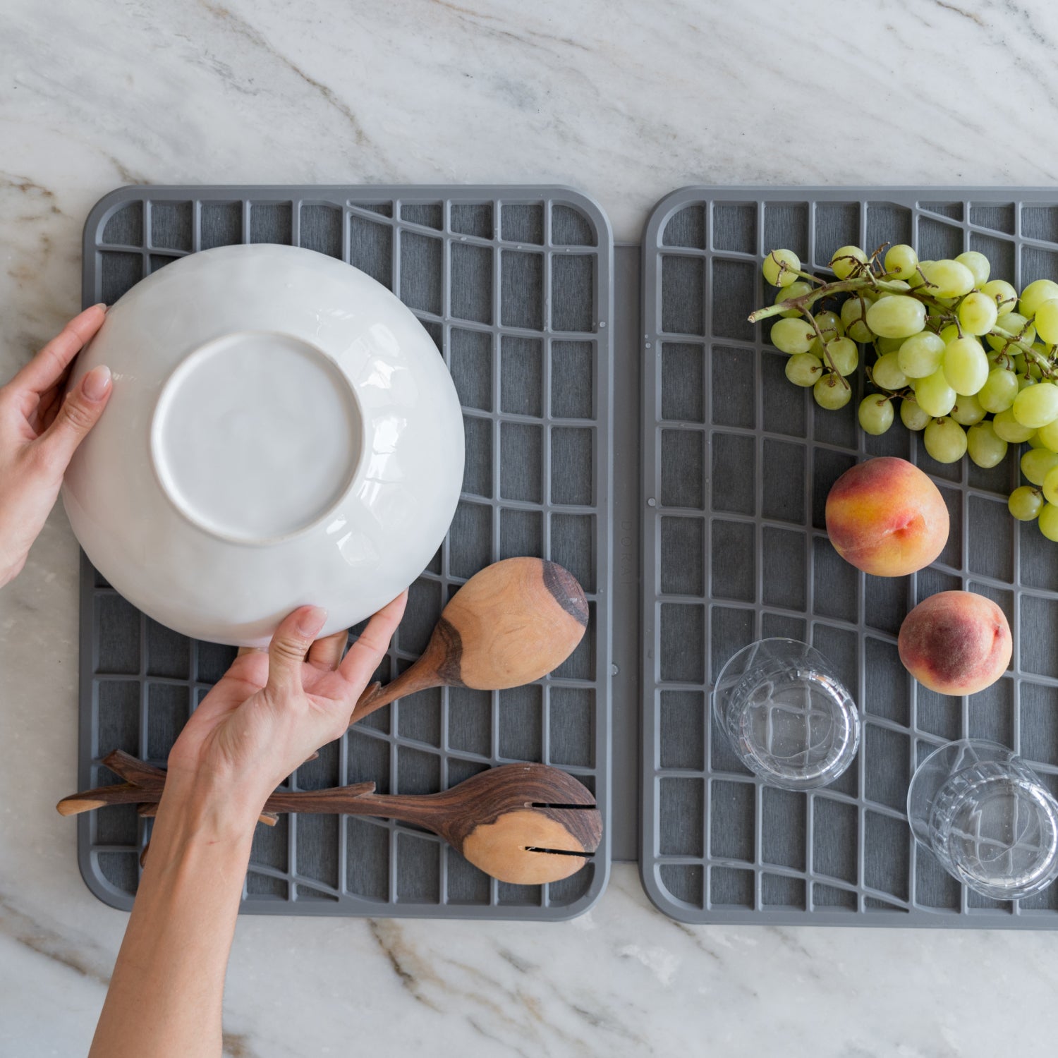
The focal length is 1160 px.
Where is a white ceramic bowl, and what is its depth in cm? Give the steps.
Location: (266, 444)
Opposite edges: (148, 613), (377, 283)
Size in pixels = √((377 - 148)² + (613 - 283)²) = 402 px
Actual size ≈ 20.4 cm
Distance = focal length · actual size / size in pixels = 1160 · 20.4 / 402 = 58.9 cm
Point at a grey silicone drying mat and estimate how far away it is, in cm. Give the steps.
Location: (512, 503)
Opposite edges: (338, 911), (454, 192)
Size in pixels = √((454 - 338)² + (911 - 192)²) = 728 px
Actual size ≈ 45.5 cm
Distance = focal length · actual size / size in pixels = 1160 · 45.5 / 728 = 72.5 cm
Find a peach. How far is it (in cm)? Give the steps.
Location: (886, 518)
Opposite edges: (834, 484), (941, 551)
Size in pixels = √((941 - 834)² + (551 - 484)²) = 126 px
Actual size ≈ 7.4 cm
Distance = focal length · actual size / size in pixels = 1160 · 7.4 / 126 = 68.1 cm
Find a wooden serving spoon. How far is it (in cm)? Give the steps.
Location: (463, 814)
Opposite edges: (61, 801), (598, 831)
Size in pixels = √((598 - 61)² + (831 - 801)²) = 538 px
Actual size ≈ 33.0 cm
Distance = focal length · actual size / size in pixels = 1160 · 33.0 / 538 = 71.2 cm
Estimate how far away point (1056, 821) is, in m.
0.698
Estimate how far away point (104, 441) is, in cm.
59.6
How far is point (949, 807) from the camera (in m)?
0.712
